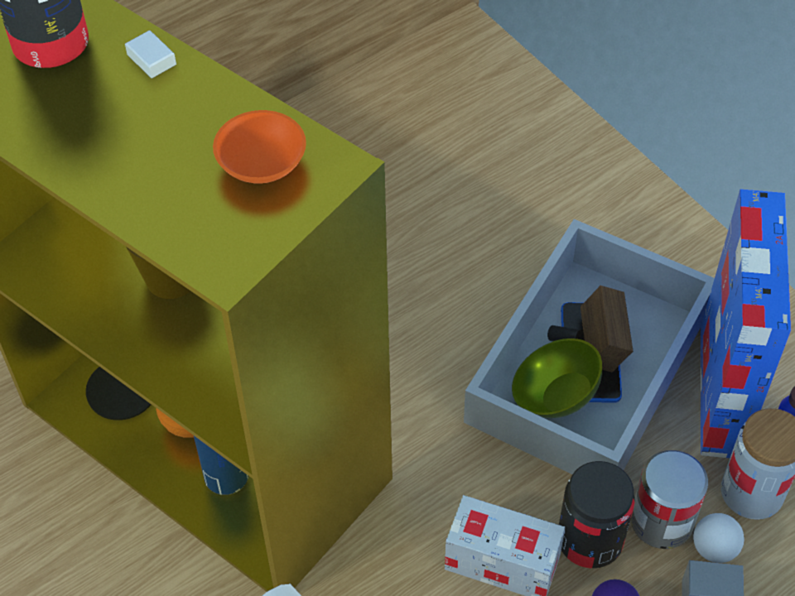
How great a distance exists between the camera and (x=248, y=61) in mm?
1998

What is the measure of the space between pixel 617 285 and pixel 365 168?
2.357 feet

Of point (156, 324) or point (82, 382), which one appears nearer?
point (156, 324)

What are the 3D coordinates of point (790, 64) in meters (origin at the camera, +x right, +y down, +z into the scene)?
(0.822, -0.489, 3.031)

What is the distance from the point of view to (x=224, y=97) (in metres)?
1.32

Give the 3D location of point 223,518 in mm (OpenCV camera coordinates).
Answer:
(-206, 260, 1710)

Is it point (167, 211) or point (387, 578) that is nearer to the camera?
point (167, 211)

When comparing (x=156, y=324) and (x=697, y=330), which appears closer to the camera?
(x=156, y=324)

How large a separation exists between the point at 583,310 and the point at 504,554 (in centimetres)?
38.1

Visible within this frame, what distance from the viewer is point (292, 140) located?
127.3cm

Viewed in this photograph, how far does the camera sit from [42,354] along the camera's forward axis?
1773 mm

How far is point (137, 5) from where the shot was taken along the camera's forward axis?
70.83 inches

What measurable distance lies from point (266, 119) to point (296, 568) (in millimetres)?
584

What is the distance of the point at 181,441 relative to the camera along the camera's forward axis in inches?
69.72

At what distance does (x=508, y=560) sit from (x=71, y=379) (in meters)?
0.61

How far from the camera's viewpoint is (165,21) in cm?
184.8

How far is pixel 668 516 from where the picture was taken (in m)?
1.62

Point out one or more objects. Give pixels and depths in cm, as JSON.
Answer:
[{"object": "ball", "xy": [718, 538], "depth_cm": 163.9}, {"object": "can", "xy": [668, 499], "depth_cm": 160.5}]
